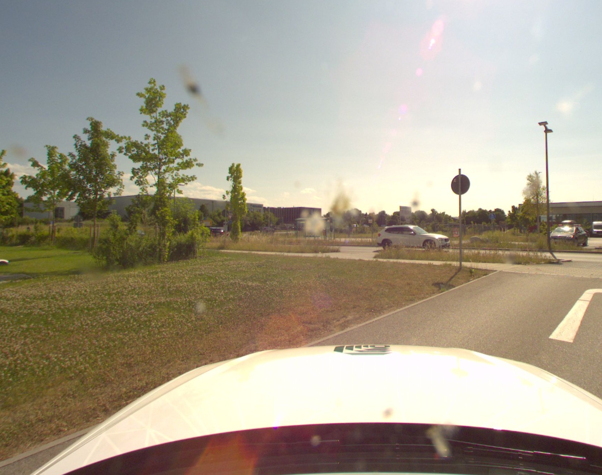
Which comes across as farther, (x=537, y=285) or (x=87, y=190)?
(x=87, y=190)

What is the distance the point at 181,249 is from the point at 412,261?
28.5ft

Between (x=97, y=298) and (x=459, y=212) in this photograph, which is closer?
(x=97, y=298)

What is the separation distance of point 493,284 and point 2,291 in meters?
10.1

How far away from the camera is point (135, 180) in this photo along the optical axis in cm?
1358

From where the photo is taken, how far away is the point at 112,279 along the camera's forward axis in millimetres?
9015

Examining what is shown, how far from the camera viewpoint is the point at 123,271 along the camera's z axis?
11.0 meters

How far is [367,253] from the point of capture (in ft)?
60.5

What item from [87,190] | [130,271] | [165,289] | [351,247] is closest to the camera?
[165,289]

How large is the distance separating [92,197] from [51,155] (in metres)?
7.45

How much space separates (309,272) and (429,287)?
132 inches

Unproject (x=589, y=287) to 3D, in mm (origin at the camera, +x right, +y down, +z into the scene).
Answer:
(6034, 1050, 6345)

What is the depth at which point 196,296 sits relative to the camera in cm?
668

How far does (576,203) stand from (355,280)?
2763 inches

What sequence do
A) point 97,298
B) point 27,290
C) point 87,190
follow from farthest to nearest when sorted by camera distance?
point 87,190
point 27,290
point 97,298

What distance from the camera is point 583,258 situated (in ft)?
43.0

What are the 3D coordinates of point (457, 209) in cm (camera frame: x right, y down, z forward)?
(451, -77, 919)

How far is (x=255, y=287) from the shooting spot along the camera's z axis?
7428 millimetres

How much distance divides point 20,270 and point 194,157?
21.2 feet

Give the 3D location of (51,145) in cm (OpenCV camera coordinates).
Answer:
(-1508, -574, 2389)

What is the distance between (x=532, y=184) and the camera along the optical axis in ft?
98.3

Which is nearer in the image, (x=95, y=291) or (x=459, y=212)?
(x=95, y=291)

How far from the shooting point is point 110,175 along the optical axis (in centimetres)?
1947
